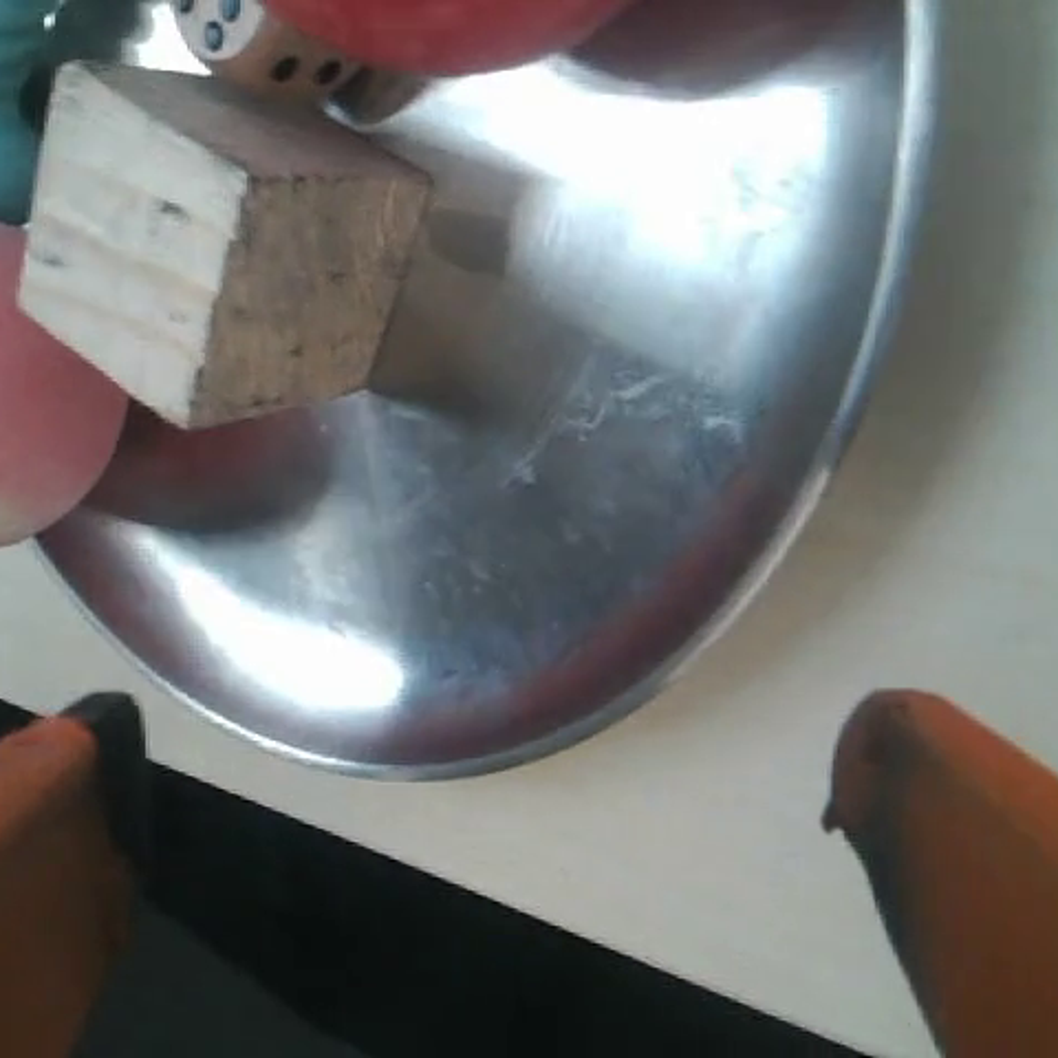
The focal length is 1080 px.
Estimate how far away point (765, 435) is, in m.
0.188
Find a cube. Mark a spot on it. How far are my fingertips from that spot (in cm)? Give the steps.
Where the fingertips would meet: at (514, 771), depth ≈ 12.0 cm
Cube: at (212, 245), depth ≈ 18.7 cm
Forward = object depth - fingertip depth = 18.7 - 12.0 = 6.7 cm
Right of the fingertips ≈ -5.2 cm
Down from the fingertips ≈ -7.3 cm
Total distance = √(forward² + right² + down²) = √(6.7² + (-5.2)² + (-7.3)²) = 11.2 cm
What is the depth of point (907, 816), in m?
0.110
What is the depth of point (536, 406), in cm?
21.7
